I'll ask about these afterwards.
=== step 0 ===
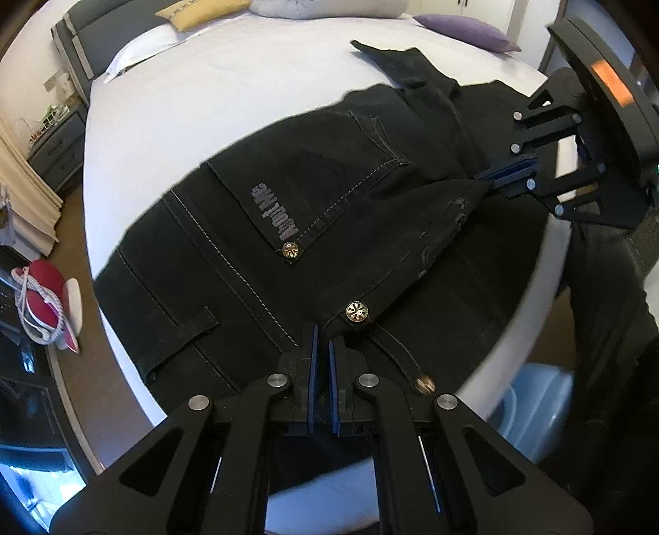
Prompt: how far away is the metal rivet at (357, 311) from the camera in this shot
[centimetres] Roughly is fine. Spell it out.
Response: twelve centimetres

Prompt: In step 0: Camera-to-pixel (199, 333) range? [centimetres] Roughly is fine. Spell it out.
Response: eleven centimetres

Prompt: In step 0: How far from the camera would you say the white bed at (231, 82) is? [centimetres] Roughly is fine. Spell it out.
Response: thirty-four centimetres

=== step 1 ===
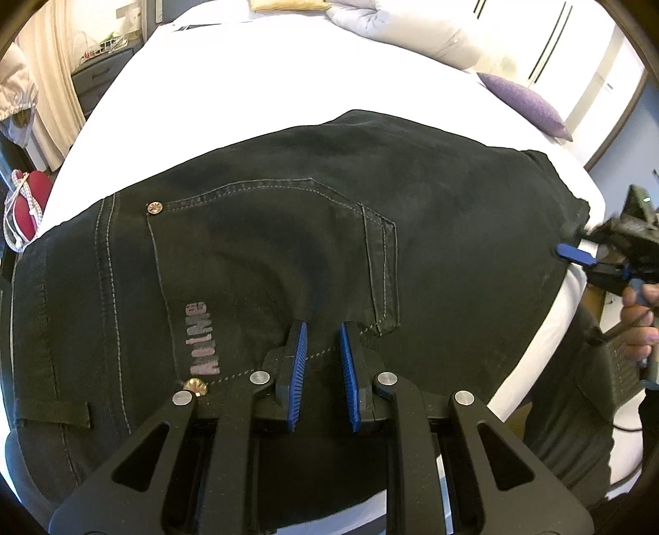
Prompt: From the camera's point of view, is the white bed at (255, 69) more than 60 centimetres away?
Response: no

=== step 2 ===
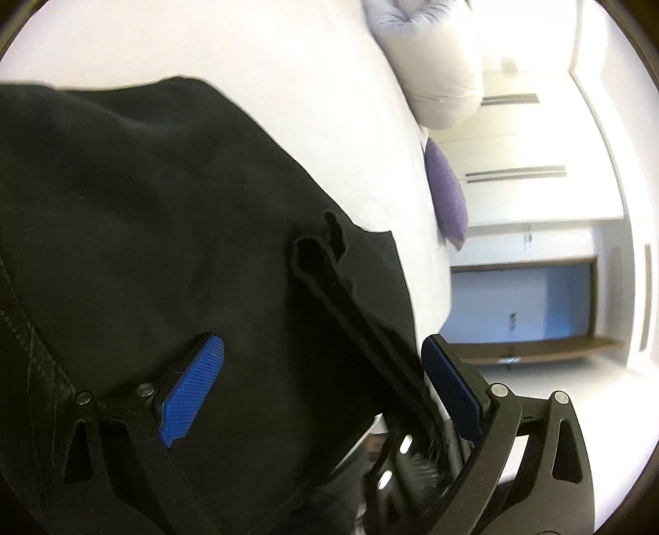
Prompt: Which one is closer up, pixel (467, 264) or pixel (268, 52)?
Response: pixel (268, 52)

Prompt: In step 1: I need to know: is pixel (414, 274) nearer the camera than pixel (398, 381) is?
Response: no

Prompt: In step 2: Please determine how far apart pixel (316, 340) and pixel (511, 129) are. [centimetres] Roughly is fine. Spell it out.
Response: two hundred ninety-three centimetres

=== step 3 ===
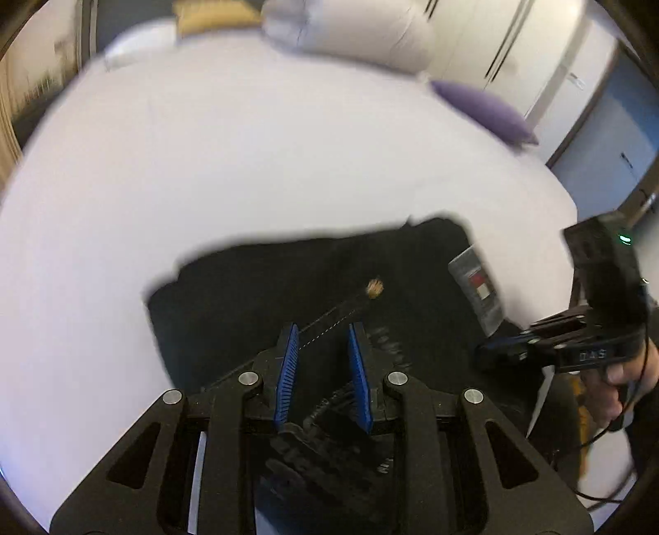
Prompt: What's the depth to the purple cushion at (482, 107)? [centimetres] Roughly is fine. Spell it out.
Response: sixty-nine centimetres

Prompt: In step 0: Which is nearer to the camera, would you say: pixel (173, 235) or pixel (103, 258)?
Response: pixel (173, 235)

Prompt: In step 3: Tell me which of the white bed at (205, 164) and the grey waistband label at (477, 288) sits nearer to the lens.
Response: the grey waistband label

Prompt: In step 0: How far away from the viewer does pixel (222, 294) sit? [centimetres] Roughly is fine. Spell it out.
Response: twelve centimetres

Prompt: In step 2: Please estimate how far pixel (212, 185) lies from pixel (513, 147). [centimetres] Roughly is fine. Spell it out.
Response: two hundred ninety-one centimetres

